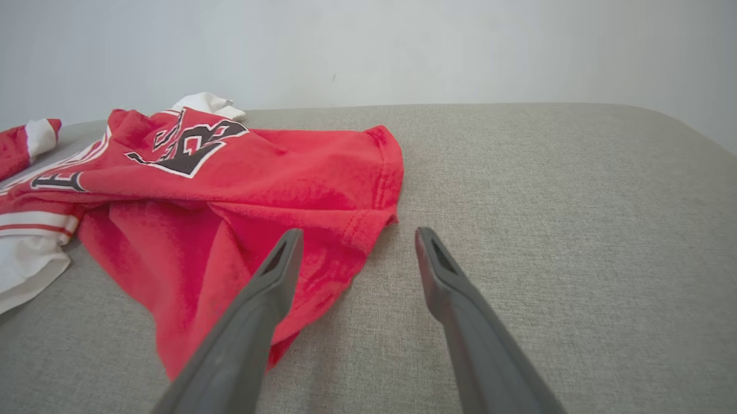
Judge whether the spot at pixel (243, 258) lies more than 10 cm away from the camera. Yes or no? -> Yes
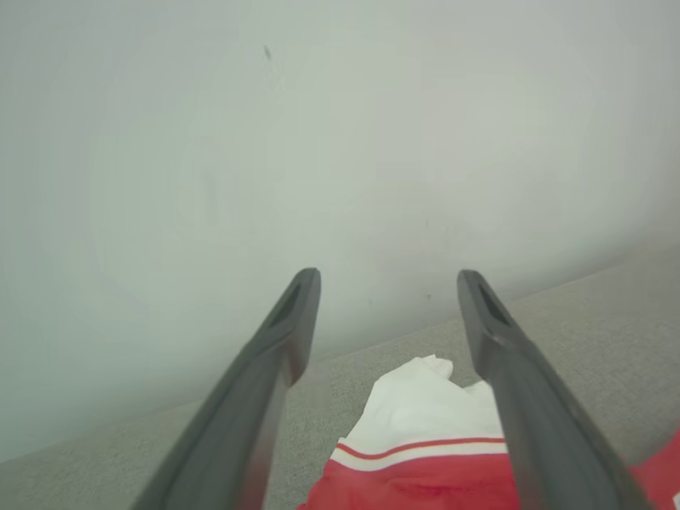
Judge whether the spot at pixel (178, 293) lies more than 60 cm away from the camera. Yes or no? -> No
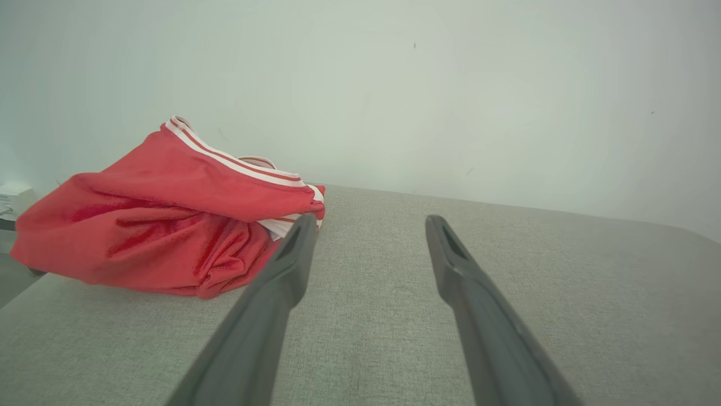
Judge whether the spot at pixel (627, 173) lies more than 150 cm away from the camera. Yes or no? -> No
